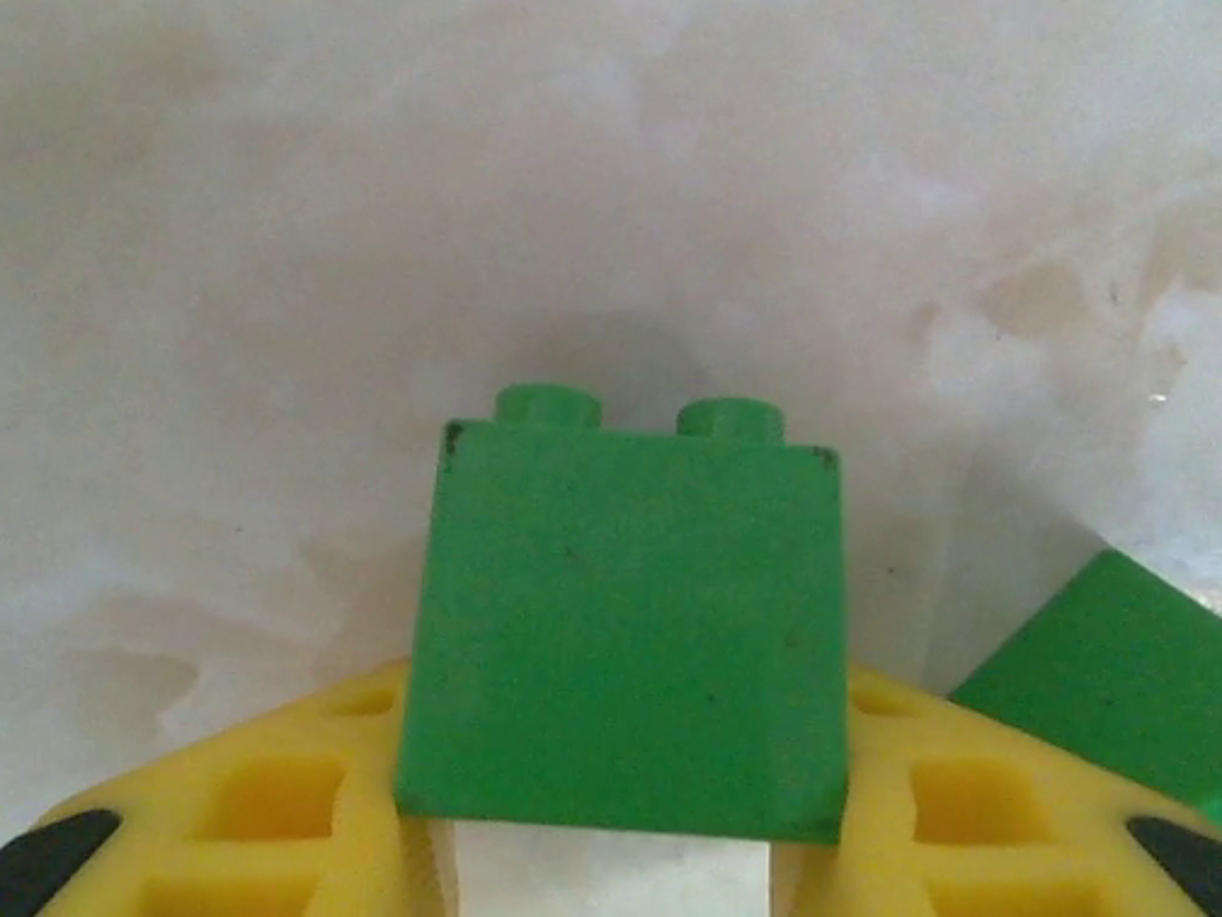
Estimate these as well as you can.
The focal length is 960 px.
<question>How wide does the hand have to open to take the green brick at (629, 663)? Use millimetres. Tell me briefly.</question>
<answer>Best guess: 31 millimeters.</answer>
